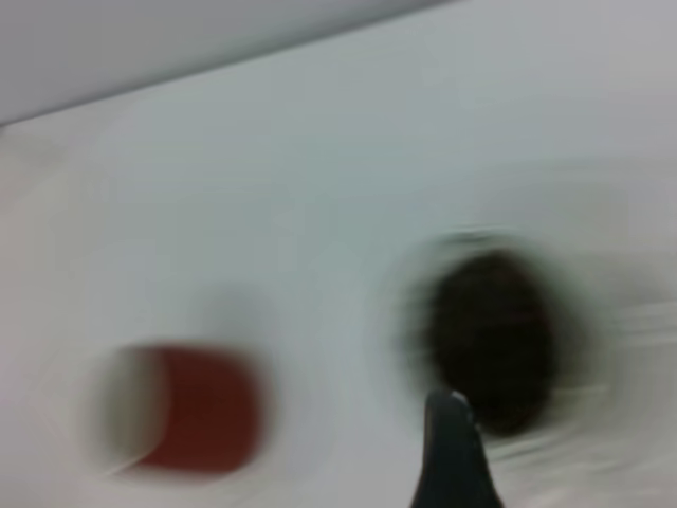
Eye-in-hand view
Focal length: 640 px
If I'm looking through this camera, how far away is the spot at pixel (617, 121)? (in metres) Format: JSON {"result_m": 0.293}
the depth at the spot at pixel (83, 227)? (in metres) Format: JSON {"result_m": 0.647}
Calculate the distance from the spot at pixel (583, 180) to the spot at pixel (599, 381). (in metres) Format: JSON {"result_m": 0.091}
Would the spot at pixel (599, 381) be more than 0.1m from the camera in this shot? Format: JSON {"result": true}
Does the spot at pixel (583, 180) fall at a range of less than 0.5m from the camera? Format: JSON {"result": true}
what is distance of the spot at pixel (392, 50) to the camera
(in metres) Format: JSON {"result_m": 0.398}
